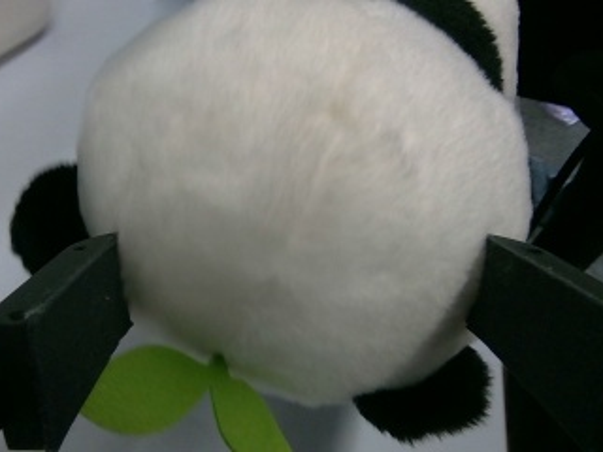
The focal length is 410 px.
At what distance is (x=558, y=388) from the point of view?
70mm

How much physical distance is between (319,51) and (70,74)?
0.753 feet

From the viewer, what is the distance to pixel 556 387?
7.0cm

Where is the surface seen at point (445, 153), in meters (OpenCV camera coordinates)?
(0.028, -0.014, 0.084)

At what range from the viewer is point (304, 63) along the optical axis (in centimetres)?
8.2

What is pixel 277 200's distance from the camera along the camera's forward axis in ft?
0.25

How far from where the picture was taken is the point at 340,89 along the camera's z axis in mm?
80

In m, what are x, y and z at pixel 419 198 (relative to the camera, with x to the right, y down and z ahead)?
(0.022, -0.005, 0.081)

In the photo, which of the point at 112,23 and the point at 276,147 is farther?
the point at 112,23

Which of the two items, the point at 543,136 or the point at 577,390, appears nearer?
the point at 577,390

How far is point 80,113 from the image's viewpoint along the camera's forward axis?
0.23 m

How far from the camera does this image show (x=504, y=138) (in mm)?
92

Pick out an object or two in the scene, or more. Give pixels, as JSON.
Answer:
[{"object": "green felt leaf", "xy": [174, 387]}]

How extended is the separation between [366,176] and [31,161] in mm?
199

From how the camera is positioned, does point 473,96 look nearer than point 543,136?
Yes

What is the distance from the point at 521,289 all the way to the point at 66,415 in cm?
8.3

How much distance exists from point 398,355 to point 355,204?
0.04 metres

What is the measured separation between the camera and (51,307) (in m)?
0.06
